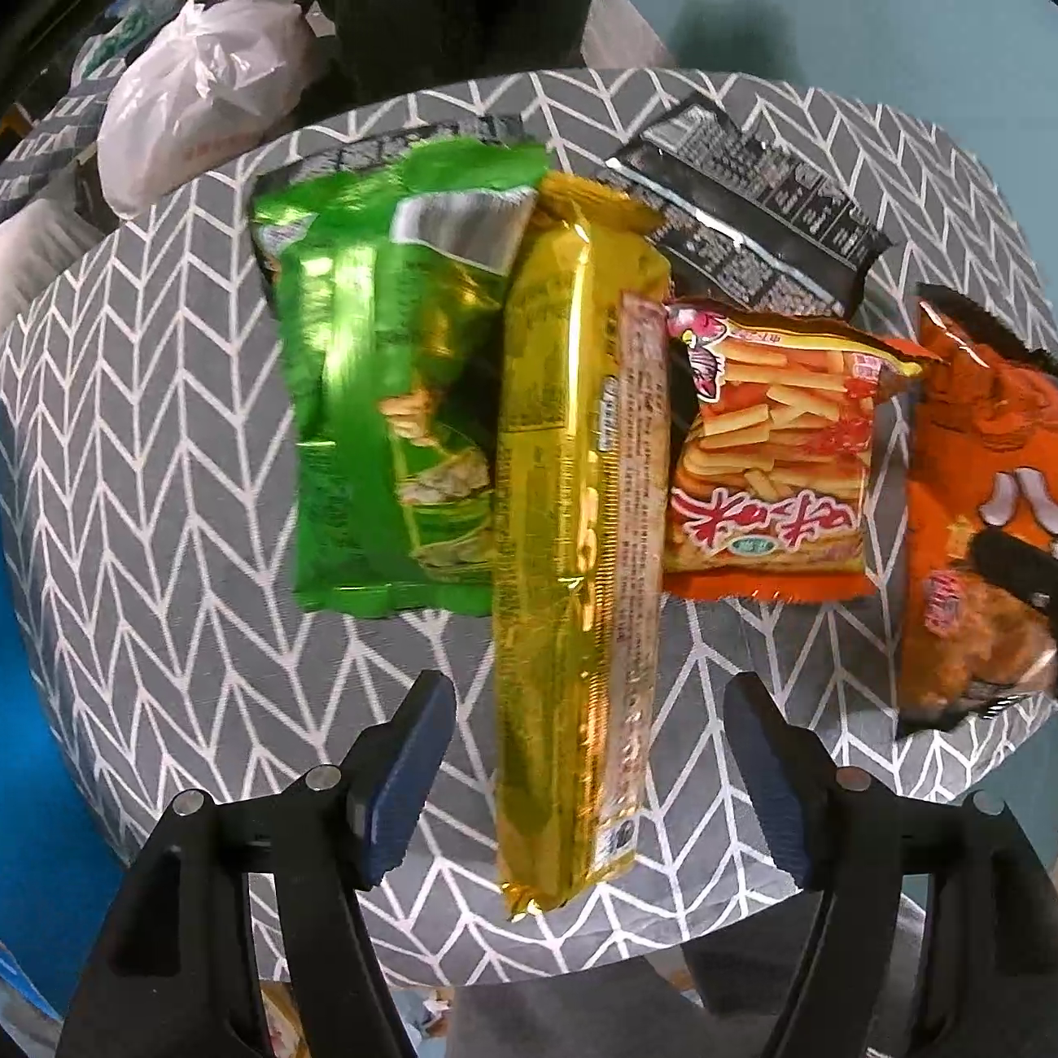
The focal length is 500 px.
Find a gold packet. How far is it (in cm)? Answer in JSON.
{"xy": [587, 417], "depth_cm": 10.3}
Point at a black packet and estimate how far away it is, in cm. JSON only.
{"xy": [762, 233], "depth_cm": 12.4}
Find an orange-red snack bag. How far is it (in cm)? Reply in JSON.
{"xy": [772, 468], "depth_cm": 12.3}
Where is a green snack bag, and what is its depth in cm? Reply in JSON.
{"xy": [396, 259], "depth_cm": 9.0}
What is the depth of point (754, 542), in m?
0.129
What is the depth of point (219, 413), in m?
0.138
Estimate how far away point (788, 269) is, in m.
0.125
